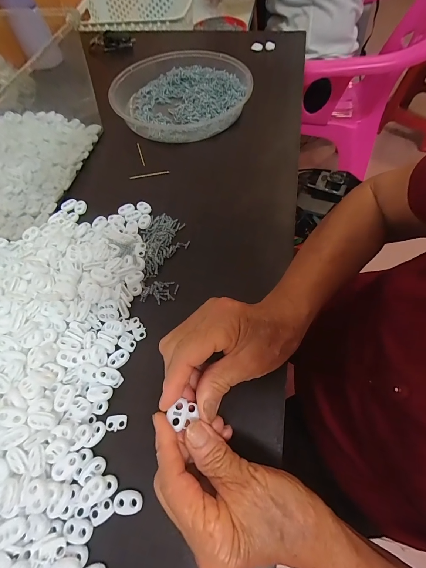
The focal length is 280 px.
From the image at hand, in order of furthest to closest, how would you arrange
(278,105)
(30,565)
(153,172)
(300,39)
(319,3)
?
(319,3) > (300,39) > (278,105) > (153,172) > (30,565)

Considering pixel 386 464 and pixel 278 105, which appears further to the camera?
pixel 278 105

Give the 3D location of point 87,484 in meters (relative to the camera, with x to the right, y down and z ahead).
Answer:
(-0.099, 0.159, 0.218)

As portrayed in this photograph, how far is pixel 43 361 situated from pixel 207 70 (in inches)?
21.81

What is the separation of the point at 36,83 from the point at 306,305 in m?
0.650

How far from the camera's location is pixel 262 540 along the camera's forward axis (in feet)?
0.507

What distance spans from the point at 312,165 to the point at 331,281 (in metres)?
1.509

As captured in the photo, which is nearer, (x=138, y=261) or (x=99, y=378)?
(x=99, y=378)

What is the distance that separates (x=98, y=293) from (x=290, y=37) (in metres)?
0.676

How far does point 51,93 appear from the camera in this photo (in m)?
0.517

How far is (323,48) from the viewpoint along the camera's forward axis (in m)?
0.851

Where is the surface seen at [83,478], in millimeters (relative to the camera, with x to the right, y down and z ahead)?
(-105, 158, 224)

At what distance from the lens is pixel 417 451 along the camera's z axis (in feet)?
0.709

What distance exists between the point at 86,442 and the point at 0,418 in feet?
0.228

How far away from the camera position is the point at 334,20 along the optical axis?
0.852 meters

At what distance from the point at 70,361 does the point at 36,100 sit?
54.6 cm

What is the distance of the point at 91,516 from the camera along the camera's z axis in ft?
0.711

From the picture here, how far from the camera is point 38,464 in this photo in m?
0.214

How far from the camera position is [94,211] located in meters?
0.387

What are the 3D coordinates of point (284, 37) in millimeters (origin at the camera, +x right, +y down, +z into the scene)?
(153, -526, 590)

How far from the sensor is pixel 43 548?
20.2 centimetres

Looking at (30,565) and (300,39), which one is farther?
(300,39)

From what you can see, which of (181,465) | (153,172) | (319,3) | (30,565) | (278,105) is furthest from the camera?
(319,3)
